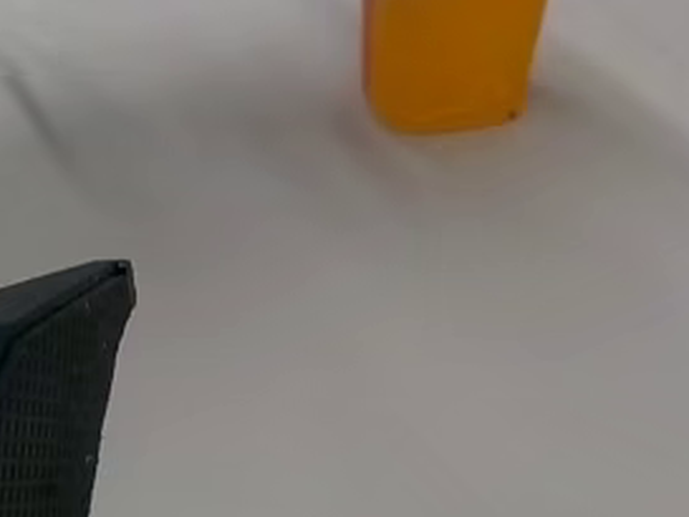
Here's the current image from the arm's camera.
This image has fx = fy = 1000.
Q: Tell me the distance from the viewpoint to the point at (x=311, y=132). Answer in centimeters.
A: The depth is 34.5 cm.
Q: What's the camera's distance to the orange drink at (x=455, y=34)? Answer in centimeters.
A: Approximately 32.1 cm.
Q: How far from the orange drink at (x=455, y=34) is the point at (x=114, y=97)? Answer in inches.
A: Just about 5.0 in.
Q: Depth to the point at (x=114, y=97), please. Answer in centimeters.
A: Its depth is about 35.9 cm.
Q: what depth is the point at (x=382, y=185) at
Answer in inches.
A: Somewhere near 12.8 in.
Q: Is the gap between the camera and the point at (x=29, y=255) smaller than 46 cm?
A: Yes.
